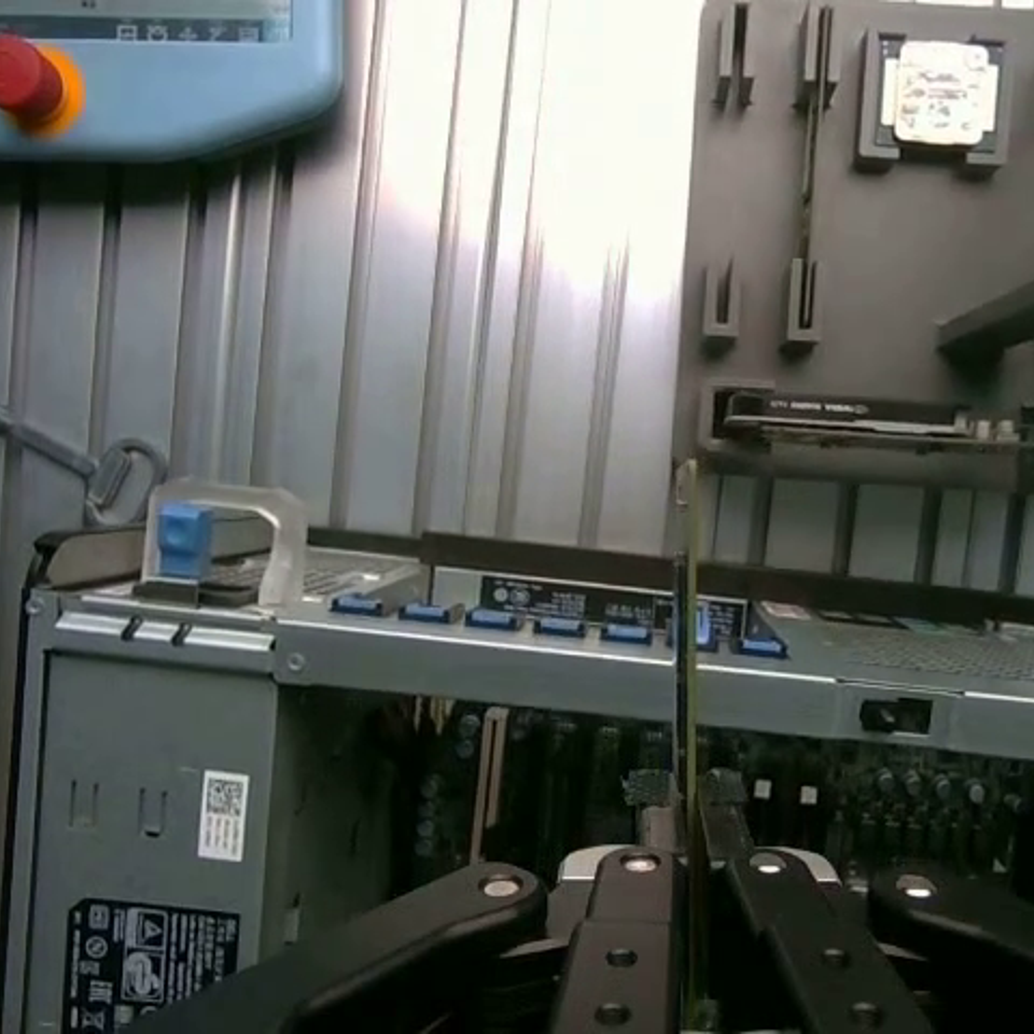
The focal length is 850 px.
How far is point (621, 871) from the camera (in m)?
0.107
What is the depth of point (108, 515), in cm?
39.6
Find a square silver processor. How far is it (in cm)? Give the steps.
Location: (942, 85)
Opposite edges: (884, 93), (996, 93)
Apparent span = 996 − 884 = 112 px
Actual span ≈ 4.9 cm
Depth = focal length × actual span / apparent span = 850 × 4.9 / 112 = 37.2 cm
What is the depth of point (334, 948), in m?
0.084
